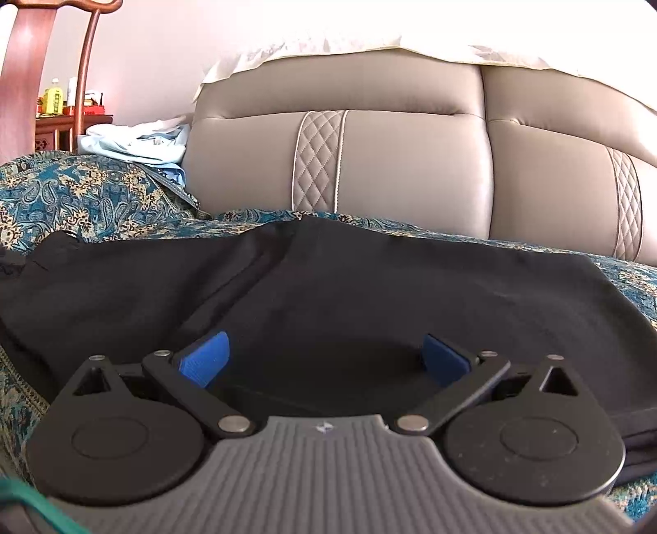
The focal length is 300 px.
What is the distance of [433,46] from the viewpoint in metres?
0.507

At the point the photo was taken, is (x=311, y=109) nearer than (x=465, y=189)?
No

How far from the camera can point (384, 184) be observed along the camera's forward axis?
0.509 metres

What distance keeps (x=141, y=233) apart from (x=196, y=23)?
919 millimetres

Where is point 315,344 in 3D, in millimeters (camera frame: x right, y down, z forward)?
(-6, 45, 160)

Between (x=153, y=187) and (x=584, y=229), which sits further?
(x=153, y=187)

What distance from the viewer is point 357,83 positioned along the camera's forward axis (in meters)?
0.541

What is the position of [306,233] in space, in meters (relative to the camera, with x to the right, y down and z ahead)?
(-0.017, -0.024, 0.266)

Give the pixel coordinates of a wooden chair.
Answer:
(24, 61)

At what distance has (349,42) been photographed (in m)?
0.539

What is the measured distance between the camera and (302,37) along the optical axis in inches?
22.65

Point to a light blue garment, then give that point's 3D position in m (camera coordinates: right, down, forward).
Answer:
(136,143), at (-0.429, -0.268, 0.562)

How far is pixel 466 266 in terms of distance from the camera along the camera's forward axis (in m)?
0.227

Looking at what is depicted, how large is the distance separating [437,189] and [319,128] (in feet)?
0.790

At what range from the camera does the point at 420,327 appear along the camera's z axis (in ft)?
0.556

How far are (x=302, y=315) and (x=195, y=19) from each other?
4.002 feet

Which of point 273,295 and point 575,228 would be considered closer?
point 273,295

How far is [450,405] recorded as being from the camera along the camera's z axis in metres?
0.062

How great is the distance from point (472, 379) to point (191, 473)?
0.234 ft
